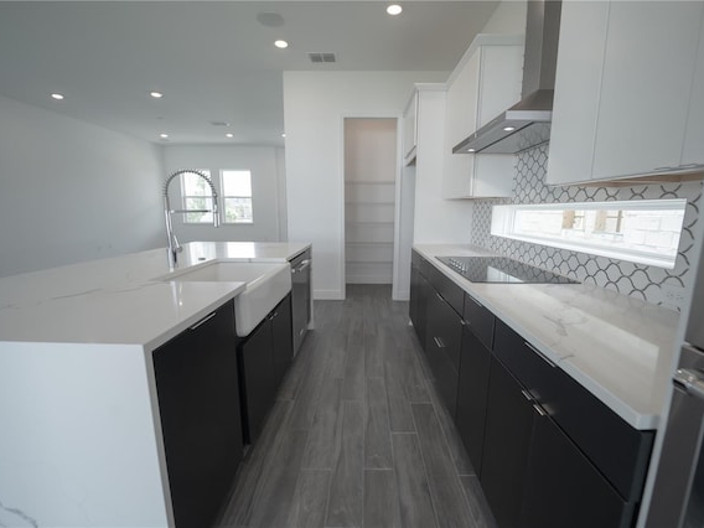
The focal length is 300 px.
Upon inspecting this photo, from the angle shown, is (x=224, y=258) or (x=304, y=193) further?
(x=304, y=193)

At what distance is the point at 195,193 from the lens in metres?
8.97

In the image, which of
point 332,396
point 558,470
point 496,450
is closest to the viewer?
point 558,470

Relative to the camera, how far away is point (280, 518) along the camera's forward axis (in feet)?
4.24

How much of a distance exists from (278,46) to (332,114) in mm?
995

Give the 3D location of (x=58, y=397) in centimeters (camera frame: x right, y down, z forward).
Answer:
(-77, 35, 82)

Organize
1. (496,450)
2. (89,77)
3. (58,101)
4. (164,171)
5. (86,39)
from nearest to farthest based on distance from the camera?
(496,450), (86,39), (89,77), (58,101), (164,171)

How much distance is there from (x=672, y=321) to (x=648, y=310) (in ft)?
0.40

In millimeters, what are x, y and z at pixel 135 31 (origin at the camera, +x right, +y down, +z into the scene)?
(-2213, -2389, 3143)

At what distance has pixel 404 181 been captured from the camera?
161 inches

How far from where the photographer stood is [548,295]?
1.30 meters

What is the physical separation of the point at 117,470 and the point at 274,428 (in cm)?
110

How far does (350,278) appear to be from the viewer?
216 inches

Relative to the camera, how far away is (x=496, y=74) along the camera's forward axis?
1964 mm

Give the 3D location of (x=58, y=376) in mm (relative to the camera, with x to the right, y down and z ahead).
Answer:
(-767, 294, 810)

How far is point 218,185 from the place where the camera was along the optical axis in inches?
346

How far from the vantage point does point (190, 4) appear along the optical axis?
2.68 metres

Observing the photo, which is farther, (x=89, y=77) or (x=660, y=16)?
(x=89, y=77)

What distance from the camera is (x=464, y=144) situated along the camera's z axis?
2083 millimetres

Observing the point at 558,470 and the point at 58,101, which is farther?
the point at 58,101

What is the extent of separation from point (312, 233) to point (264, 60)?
222 centimetres

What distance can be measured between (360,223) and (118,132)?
6.53 metres

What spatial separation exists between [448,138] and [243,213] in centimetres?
738
